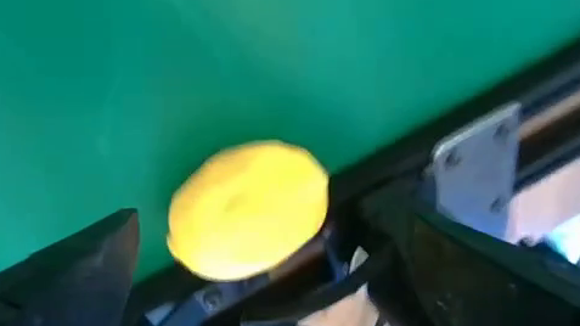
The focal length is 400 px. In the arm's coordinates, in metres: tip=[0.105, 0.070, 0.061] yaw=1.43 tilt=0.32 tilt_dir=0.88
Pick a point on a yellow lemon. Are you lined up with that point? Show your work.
Yellow lemon: at (248, 208)
Going straight down, the gripper lands at: (248, 175)
Gap right in the picture ≈ -0.002 m
Gap up in the picture ≈ -0.010 m
Picture right, in the arm's axes = (cos(yaw), sin(yaw)) = (cos(1.43), sin(1.43)) = (0.140, 0.990)
Picture up, in the arm's axes = (-sin(yaw), cos(yaw)) = (-0.990, 0.140)
Move = gap right × picture right + gap up × picture up = -0.002 × (0.140, 0.990) + (-0.010) × (-0.990, 0.140) = (0.010, -0.003) m
Target = tip + move = (0.105, 0.070) + (0.010, -0.003) = (0.115, 0.067) m
Distance to move = √(0.010² + (-0.003)²) = 0.010 m
Lined up (within 0.02 m)? 0.010 < 0.02, so yes
